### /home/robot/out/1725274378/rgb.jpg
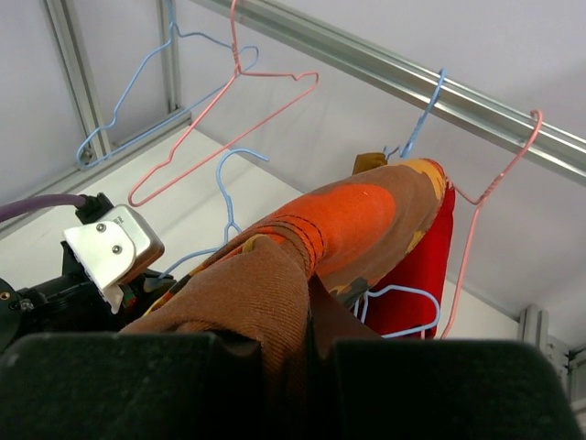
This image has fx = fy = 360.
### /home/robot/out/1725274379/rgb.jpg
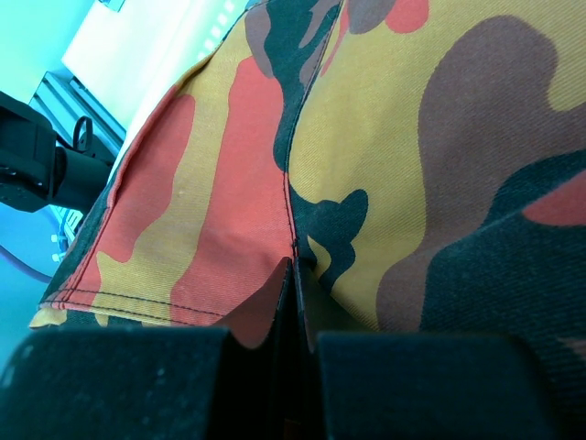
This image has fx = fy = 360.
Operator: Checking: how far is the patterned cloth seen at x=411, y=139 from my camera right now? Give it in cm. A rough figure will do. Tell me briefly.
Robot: Around 11 centimetres.
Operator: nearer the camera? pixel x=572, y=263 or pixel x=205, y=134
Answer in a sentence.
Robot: That would be pixel x=572, y=263.
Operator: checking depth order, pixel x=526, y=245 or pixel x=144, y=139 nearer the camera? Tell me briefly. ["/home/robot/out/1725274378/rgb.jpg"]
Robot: Pixel x=526, y=245, it seems.
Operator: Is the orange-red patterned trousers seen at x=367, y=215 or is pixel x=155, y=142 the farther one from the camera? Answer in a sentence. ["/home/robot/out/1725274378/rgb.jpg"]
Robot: I'd go with pixel x=155, y=142.
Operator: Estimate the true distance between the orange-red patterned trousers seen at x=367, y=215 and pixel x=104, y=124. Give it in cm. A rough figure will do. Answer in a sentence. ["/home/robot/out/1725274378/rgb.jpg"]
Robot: It comes to 82 centimetres.
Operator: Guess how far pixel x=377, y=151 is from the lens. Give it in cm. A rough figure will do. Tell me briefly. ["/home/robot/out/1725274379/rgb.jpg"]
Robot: Depth: 12 centimetres.
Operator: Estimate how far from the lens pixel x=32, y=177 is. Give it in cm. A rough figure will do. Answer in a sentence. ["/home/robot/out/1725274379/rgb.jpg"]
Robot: Its depth is about 33 centimetres.
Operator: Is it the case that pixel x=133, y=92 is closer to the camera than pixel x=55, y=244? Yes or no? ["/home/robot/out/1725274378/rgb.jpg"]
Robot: no
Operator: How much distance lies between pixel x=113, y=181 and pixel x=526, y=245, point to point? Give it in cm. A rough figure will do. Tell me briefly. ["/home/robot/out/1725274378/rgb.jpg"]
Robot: Close to 93 centimetres.
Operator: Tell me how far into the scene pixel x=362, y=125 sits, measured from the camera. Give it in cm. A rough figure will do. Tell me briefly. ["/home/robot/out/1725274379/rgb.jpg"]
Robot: Somewhere near 12 centimetres.
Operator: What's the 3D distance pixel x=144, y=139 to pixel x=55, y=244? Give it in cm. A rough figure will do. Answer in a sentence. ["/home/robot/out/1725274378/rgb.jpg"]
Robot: I'd say 35 centimetres.
